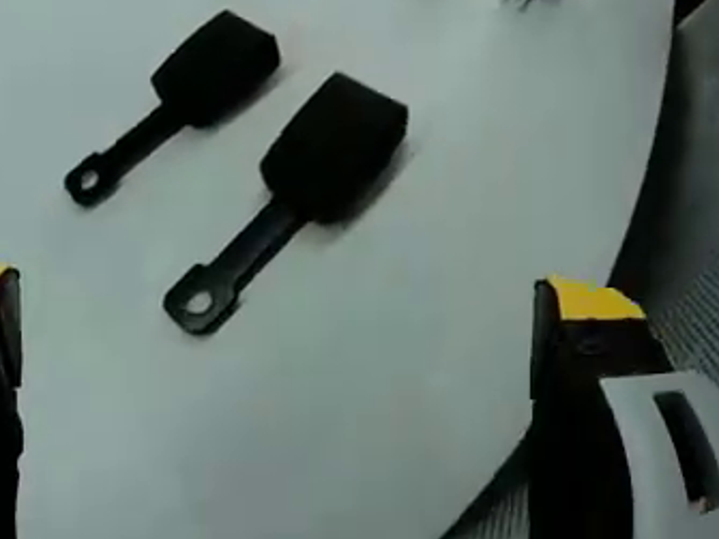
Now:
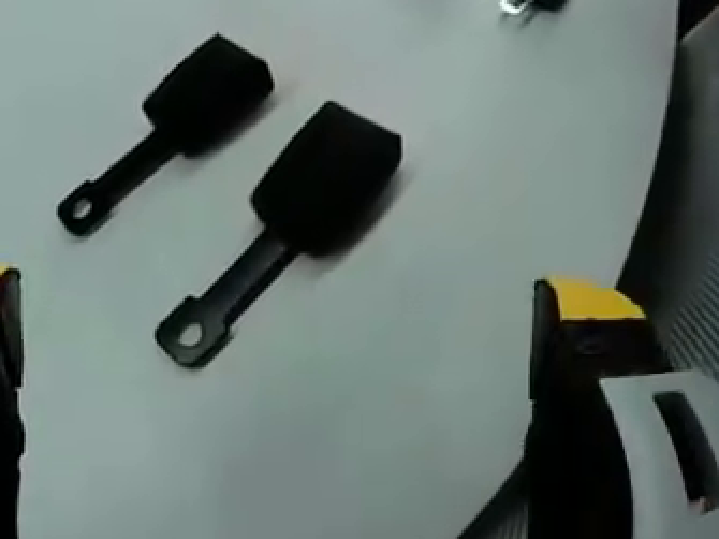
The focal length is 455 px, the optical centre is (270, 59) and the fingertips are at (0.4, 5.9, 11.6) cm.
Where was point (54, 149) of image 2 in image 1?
[59, 125]
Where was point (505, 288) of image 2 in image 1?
[507, 264]
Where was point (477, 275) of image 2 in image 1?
[481, 249]
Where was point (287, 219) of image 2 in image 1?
[295, 188]
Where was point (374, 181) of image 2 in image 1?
[381, 150]
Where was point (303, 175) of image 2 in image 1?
[311, 144]
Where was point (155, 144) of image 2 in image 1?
[163, 117]
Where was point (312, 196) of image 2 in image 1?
[319, 165]
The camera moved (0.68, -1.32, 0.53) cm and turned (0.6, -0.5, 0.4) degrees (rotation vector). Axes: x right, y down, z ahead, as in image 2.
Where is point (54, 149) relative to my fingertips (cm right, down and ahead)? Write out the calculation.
Same point in image 1: (59, 125)
Lens distortion: too large to triangulate
Depth by eye ≈ 29.0 cm
Right of the camera ≈ -15.2 cm
Down from the camera ≈ 6.3 cm
Offset = (right, down, depth) − fingertips = (-15.2, 6.3, 29.0) − (0.4, 5.9, 11.6) = (-15.6, 0.4, 17.4) cm
Between the fingers? no
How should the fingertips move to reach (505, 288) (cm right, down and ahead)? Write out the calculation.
Same point in image 1: (507, 264)
Lens distortion: too large to triangulate
Depth by eye ≈ 18.7 cm
Right of the camera ≈ 11.9 cm
Down from the camera ≈ 11.6 cm
Offset = (right, down, depth) − fingertips = (11.9, 11.6, 18.7) − (0.4, 5.9, 11.6) = (11.5, 5.7, 7.1) cm
Between the fingers? no
